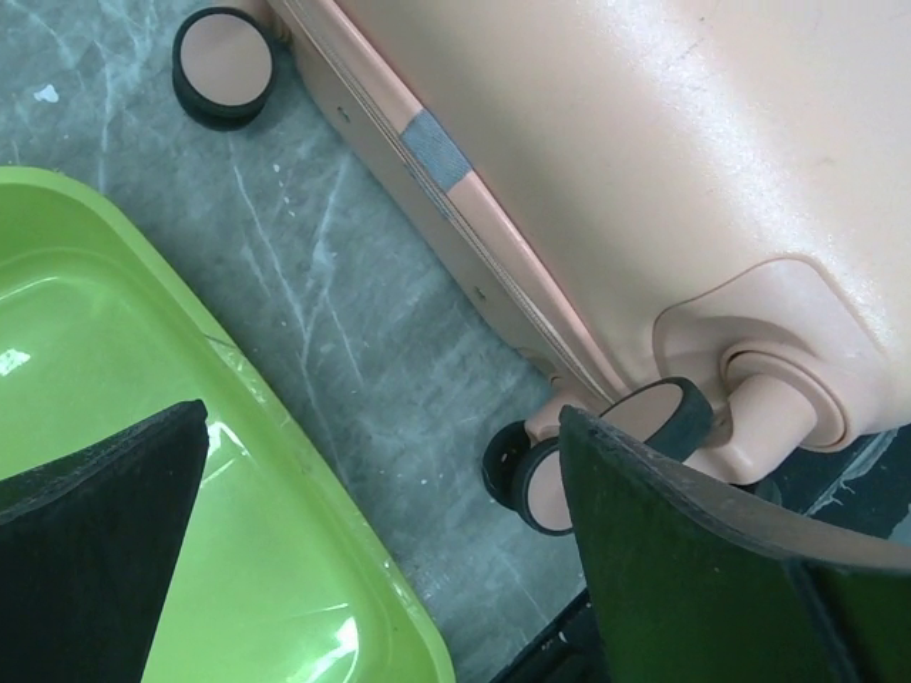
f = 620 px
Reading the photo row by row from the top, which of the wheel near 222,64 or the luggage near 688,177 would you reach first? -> the wheel
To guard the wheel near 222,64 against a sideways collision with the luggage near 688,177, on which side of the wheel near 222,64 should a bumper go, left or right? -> right
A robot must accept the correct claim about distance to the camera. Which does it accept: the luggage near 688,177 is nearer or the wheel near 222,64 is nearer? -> the luggage is nearer
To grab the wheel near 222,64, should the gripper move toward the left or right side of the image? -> left
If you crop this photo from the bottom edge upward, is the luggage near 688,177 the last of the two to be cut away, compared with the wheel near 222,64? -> no
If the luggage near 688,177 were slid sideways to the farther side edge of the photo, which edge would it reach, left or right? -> left
